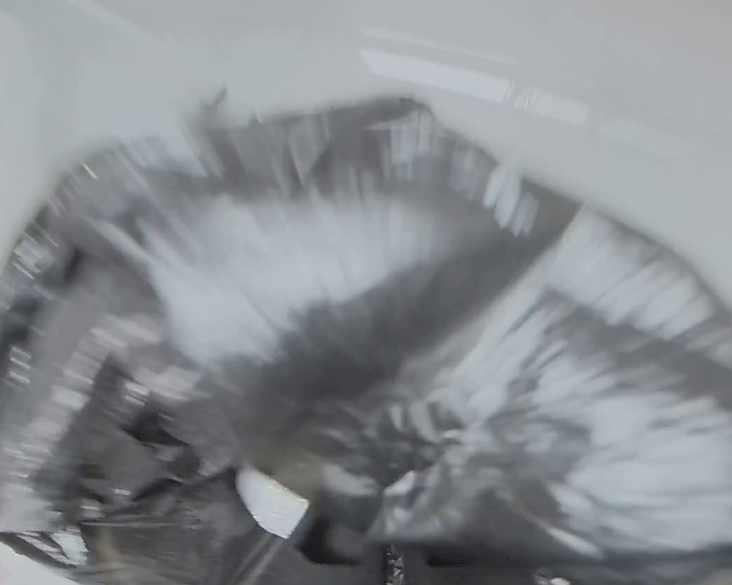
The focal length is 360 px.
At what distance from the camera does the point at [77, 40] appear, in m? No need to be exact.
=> 0.35 m
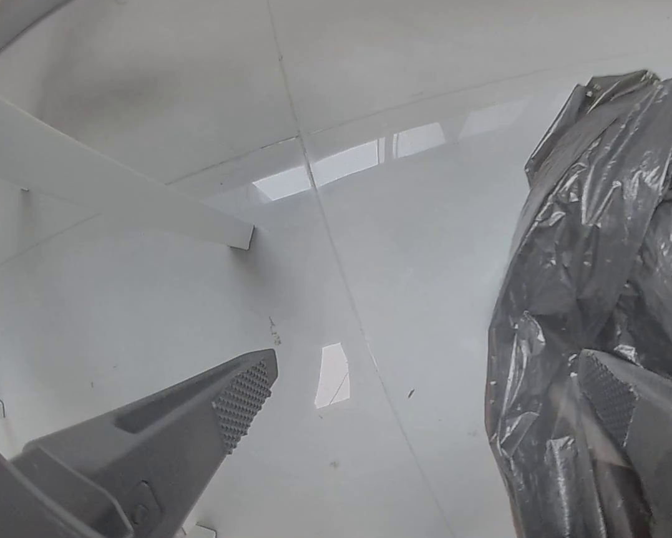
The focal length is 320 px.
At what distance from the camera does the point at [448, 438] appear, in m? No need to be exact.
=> 0.30 m
